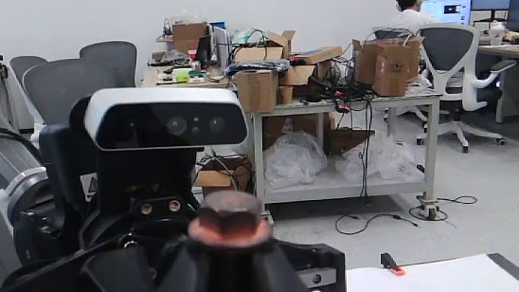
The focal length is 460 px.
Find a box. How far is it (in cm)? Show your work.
Location: (258, 84)
Opposite edges: (256, 70), (256, 112)
Span in the image = 112 - 70 = 42 px
Real span ≈ 20.3 cm
Distance = focal length · real span / span in the image = 460 · 20.3 / 42 = 222.3 cm
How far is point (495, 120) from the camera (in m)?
3.95
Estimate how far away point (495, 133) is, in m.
3.69
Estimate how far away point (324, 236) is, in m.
2.35
